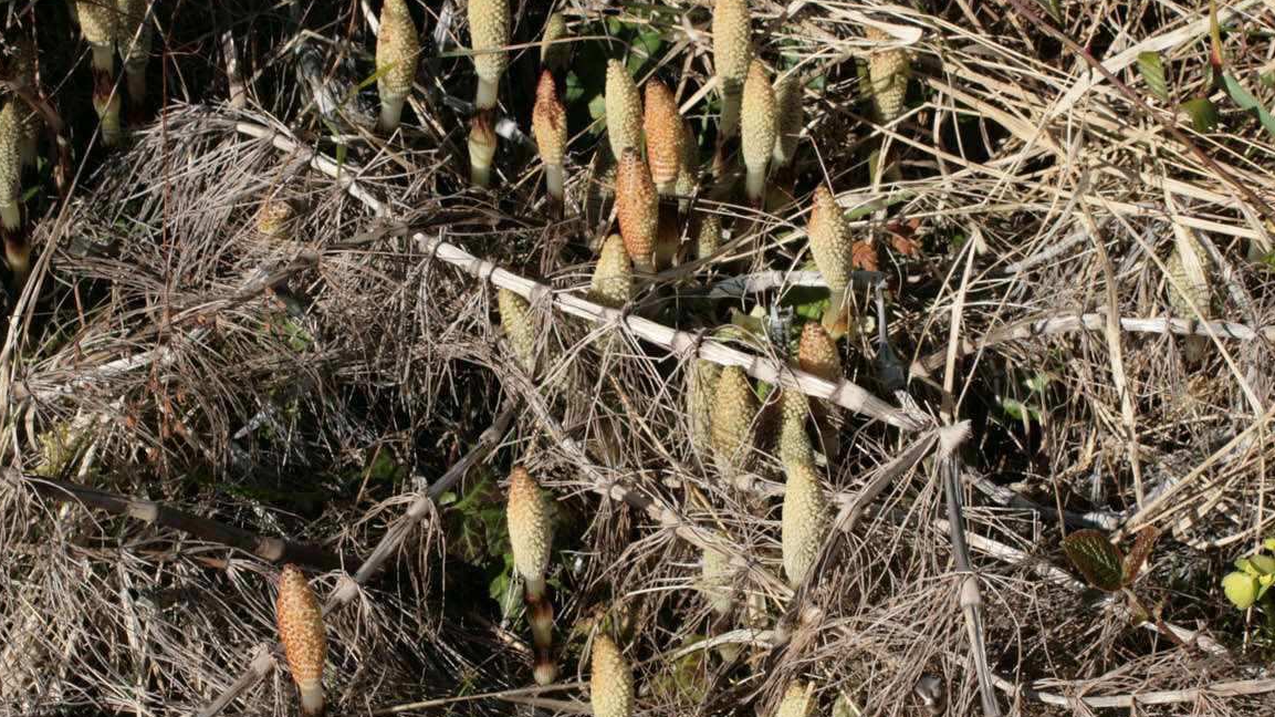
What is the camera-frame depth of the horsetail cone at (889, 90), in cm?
260.4
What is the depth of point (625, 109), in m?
2.283
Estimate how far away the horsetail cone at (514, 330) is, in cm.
231.2
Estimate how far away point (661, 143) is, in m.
2.225
